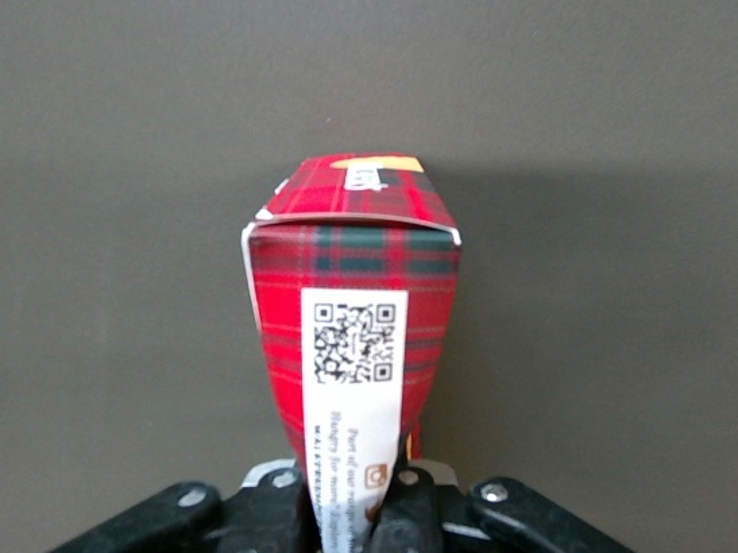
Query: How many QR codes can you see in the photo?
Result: Just one.
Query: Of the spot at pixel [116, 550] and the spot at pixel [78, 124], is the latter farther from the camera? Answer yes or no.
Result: yes
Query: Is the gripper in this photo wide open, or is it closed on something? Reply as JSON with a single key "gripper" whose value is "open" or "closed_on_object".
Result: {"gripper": "closed_on_object"}
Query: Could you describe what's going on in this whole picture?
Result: A black gripper is holding a red tartan-patterned cardboard box between its fingers. The box has a white label with a QR code and some printed text on the side facing the camera. Behind it is a plain grey surface, with a soft shadow to the right.
